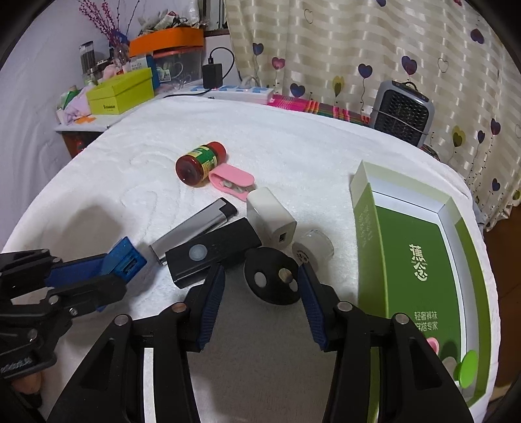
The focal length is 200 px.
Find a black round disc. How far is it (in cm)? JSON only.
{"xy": [264, 260], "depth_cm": 12.6}
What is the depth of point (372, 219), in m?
0.134
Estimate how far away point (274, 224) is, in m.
0.132
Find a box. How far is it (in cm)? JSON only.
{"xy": [123, 91], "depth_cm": 38.1}
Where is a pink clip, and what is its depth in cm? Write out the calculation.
Location: (227, 178)
Edges: (225, 192), (236, 167)
Size in the image = sqrt((236 - 225)^2 + (192 - 167)^2) = 27 px
Actual size ≈ 2.5 cm
Distance from the camera = focal length * actual size / size in the image = 200 * 2.5 / 27 = 18.5 cm
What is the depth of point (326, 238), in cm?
13.1
